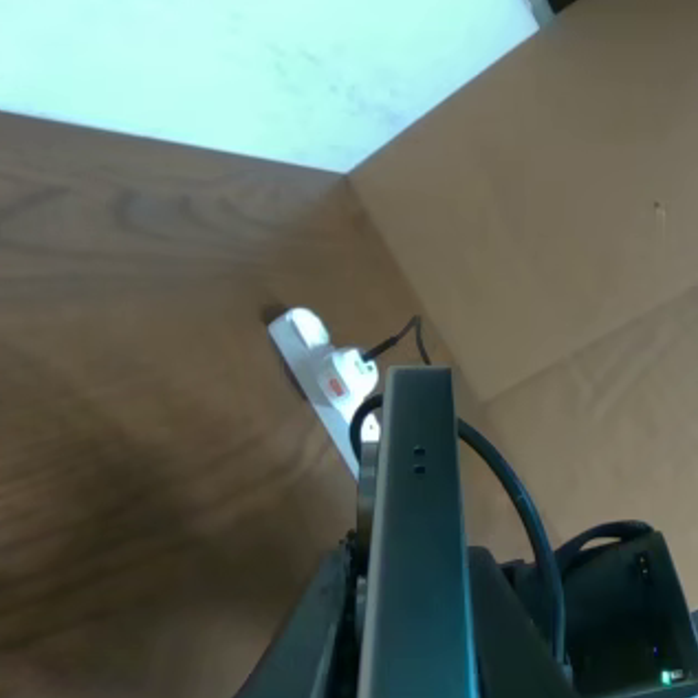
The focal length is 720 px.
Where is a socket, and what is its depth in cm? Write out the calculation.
Pixel: (311, 349)
Endpoints: (309, 400), (375, 361)
Size in pixels = sqrt((375 - 309)^2 + (400 - 361)^2) = 77 px
Physical size ≈ 7.3 cm
Distance = focal length * physical size / size in pixels = 720 * 7.3 / 77 = 68.3 cm
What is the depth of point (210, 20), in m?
0.577
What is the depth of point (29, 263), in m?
0.474
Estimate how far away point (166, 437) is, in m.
0.500
